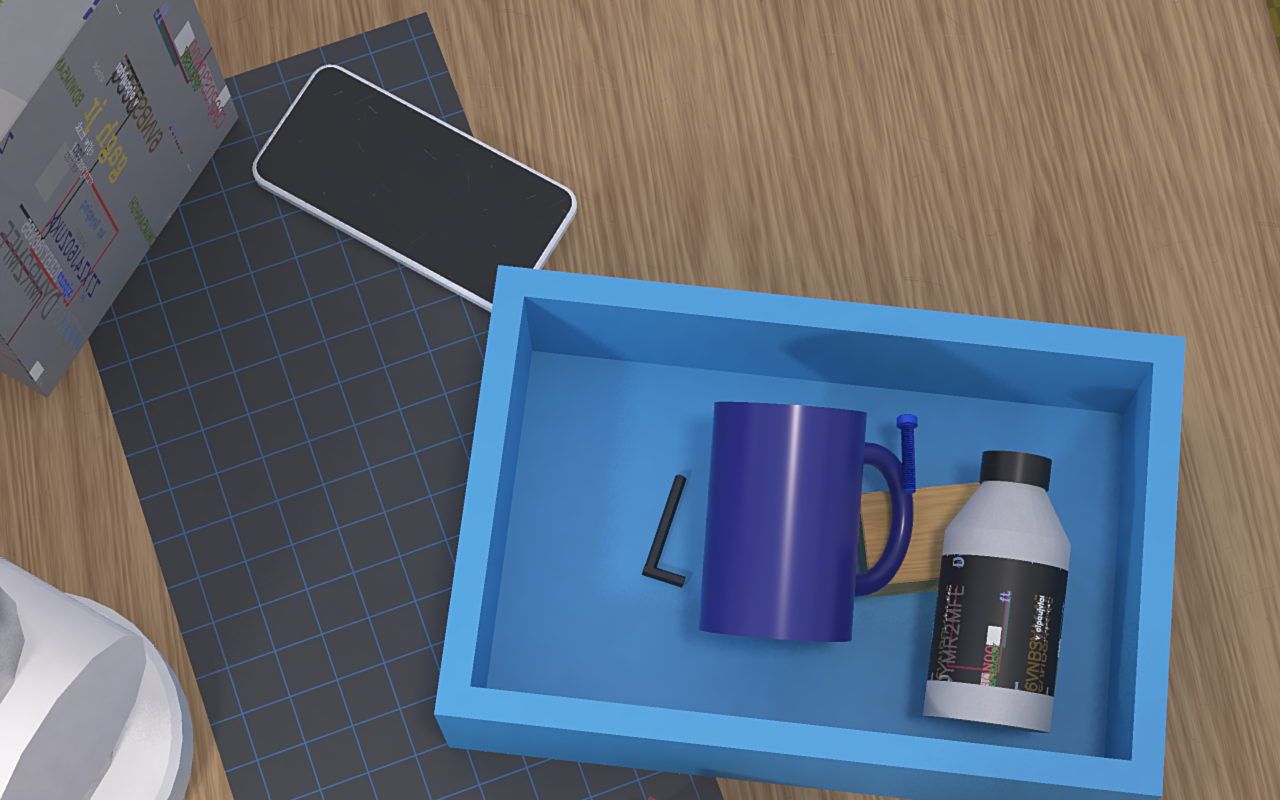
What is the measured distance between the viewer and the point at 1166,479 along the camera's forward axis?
1067mm

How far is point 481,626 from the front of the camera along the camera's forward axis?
1.063 meters

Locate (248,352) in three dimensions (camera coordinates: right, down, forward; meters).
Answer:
(-0.182, -0.022, 1.168)

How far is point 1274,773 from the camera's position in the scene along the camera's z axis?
110.3 cm

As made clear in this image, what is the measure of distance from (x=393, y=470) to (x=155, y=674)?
0.144m

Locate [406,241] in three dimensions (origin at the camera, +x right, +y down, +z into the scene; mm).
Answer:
(-109, -74, 1176)

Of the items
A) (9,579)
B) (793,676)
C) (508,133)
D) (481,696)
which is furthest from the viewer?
(508,133)

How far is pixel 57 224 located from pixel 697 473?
0.998 ft

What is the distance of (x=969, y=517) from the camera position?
1.067 metres

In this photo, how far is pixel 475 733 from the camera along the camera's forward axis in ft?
3.511

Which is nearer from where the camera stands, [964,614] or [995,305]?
[964,614]

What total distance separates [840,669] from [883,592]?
39mm

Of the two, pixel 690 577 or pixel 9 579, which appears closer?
pixel 9 579

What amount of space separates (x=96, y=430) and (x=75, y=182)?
0.451 feet

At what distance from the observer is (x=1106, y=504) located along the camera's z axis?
1139 millimetres

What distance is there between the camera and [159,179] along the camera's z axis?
45.43 inches

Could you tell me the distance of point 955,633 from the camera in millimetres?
1056
